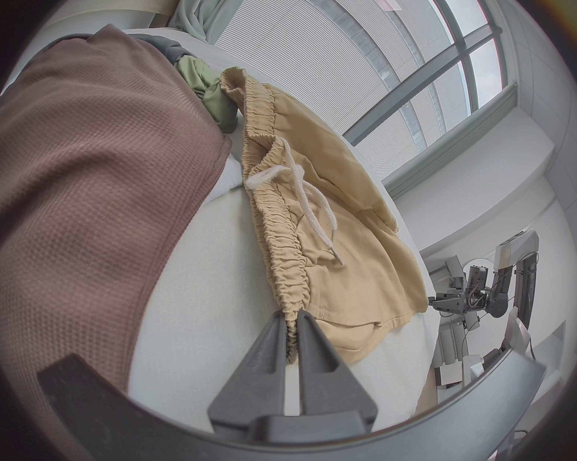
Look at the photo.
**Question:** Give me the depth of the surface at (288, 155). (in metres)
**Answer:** Looks like 0.131 m.

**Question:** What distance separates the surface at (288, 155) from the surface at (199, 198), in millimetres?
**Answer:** Best guess: 84 mm.

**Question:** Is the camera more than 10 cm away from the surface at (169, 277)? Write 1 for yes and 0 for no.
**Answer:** 0

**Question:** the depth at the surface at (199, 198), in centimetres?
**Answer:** About 8.7 cm from the camera.

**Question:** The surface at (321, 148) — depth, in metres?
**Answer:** Approximately 0.166 m.

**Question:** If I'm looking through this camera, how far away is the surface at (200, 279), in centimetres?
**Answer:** 7.7 cm, roughly.

